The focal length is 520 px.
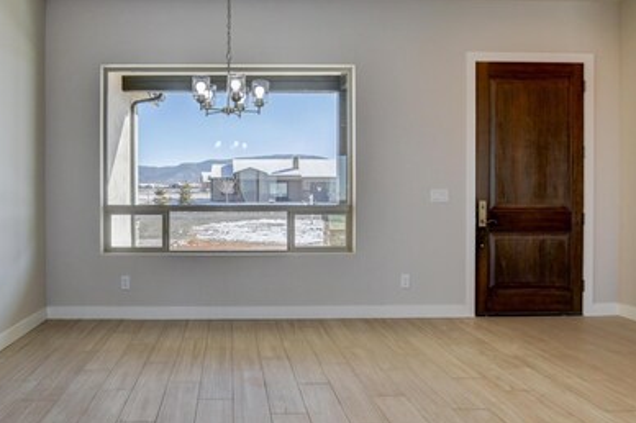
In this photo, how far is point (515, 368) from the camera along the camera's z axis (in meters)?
3.86

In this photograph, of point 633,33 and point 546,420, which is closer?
point 546,420

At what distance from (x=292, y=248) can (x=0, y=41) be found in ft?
9.97

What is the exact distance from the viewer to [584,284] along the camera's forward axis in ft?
18.0

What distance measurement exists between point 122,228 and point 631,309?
4.85 metres

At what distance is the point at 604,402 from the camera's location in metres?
3.31

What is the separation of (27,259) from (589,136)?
17.5 feet

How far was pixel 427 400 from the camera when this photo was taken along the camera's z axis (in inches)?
125

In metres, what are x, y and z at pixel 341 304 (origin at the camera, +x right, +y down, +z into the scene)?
(0.19, 0.86, 5.03)

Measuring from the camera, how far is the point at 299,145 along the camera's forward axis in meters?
5.04

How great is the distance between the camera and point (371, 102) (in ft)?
16.5

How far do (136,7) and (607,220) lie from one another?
4.94 m

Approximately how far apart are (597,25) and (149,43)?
4.31 m

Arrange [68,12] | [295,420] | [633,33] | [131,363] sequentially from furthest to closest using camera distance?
[633,33] → [68,12] → [131,363] → [295,420]

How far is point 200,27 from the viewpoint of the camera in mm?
4707

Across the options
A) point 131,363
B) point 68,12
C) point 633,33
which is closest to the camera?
point 131,363

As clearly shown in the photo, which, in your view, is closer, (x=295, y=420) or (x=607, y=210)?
(x=295, y=420)

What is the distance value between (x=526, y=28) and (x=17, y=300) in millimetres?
5242

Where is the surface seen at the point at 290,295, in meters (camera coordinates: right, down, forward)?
(-0.28, 0.79, 4.95)

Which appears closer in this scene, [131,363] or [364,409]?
[364,409]

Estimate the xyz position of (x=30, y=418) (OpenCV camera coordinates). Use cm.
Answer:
(-153, 110, 260)

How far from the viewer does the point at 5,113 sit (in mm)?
3668

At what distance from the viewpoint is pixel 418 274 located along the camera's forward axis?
5.16 m
